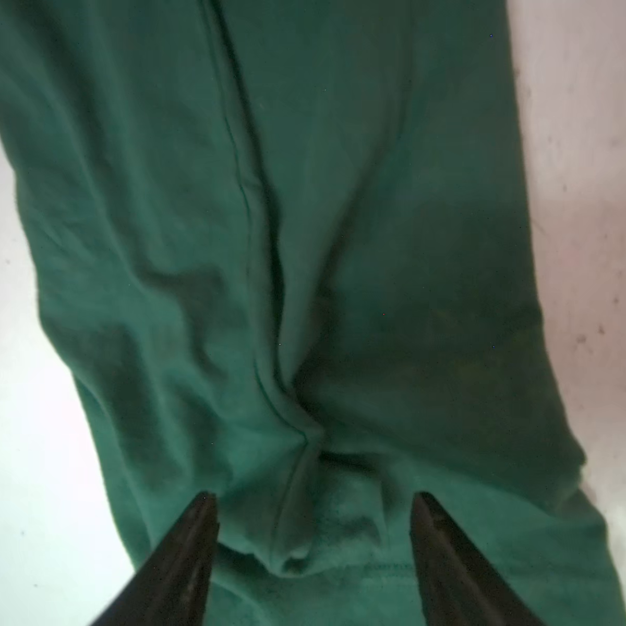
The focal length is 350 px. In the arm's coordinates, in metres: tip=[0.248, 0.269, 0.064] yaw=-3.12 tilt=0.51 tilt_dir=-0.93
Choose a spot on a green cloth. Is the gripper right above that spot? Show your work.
Green cloth: at (267, 161)
Where the gripper would land: (343, 443)
Error right in the image ≈ -0.027 m
Error up in the image ≈ 0.100 m
Image right, in the arm's axes = (cos(yaw), sin(yaw)) = (cos(-3.12), sin(-3.12)) = (-1.000, -0.022)
Image up, in the arm's axes = (-sin(yaw), cos(yaw)) = (0.022, -1.000)
Move = error right × image right + error up × image up = -0.027 × (-1.000, -0.022) + 0.100 × (0.022, -1.000) = (0.029, -0.099) m
New position = tip + move = (0.248, 0.269) + (0.029, -0.099) = (0.277, 0.170) m
Length of the move = √(0.029² + (-0.099)²) = 0.103 m
Lined up (within 0.02 m)? 0.103 ≥ 0.02, so no
